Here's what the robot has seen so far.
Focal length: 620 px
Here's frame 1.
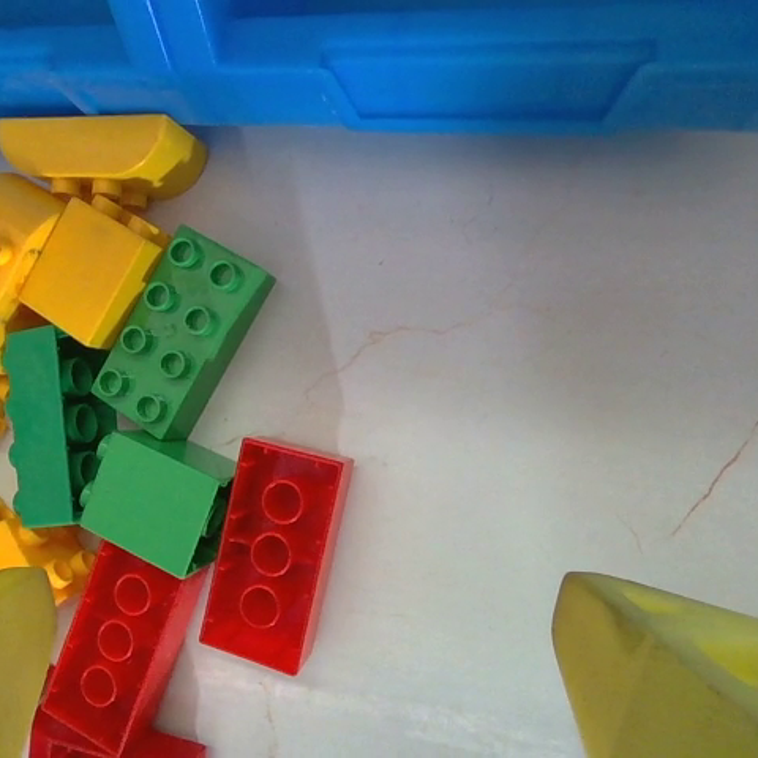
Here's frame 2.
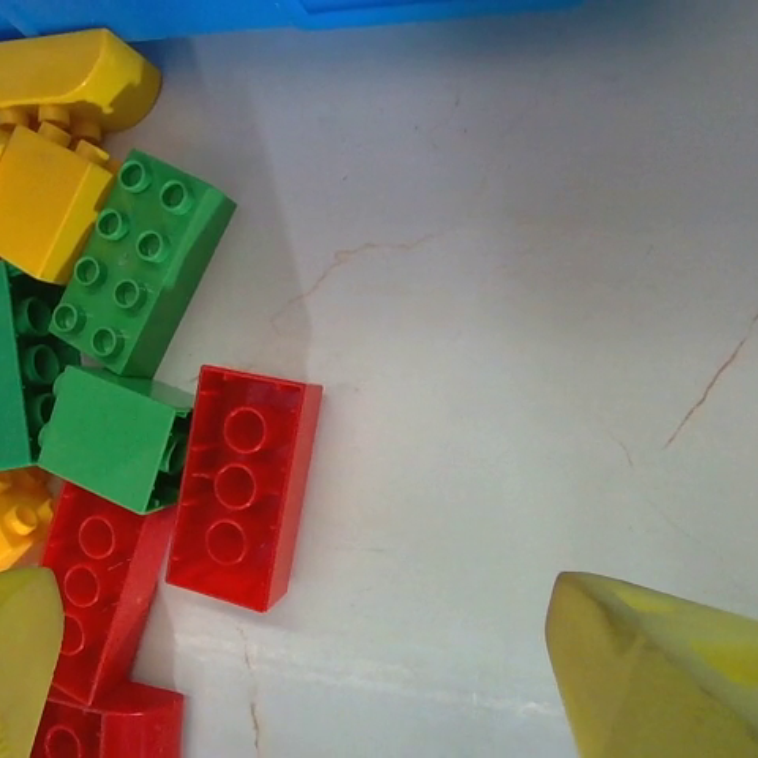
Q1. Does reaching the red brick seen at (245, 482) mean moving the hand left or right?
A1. left

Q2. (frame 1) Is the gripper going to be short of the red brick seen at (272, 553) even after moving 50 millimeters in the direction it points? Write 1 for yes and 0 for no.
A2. 1

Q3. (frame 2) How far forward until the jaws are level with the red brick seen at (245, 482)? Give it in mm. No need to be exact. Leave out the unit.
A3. 75

